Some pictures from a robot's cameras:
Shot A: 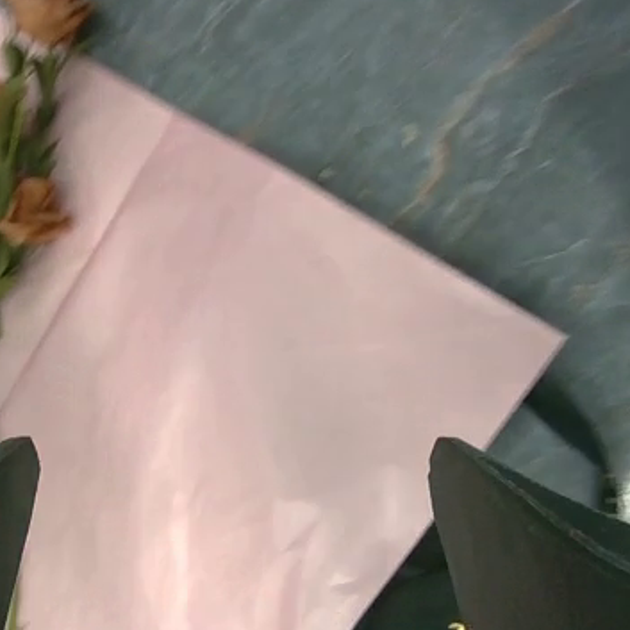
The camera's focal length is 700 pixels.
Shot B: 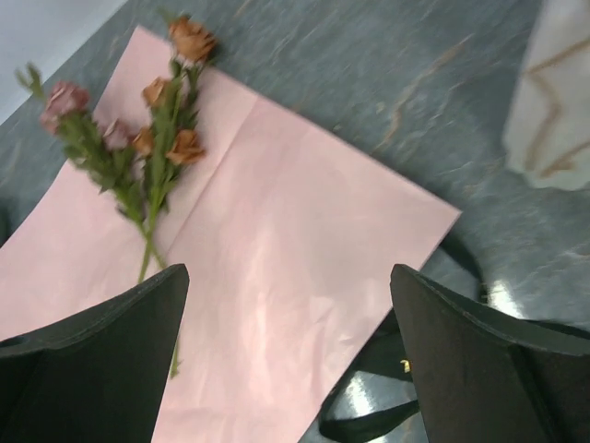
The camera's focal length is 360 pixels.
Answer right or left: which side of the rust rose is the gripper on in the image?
right
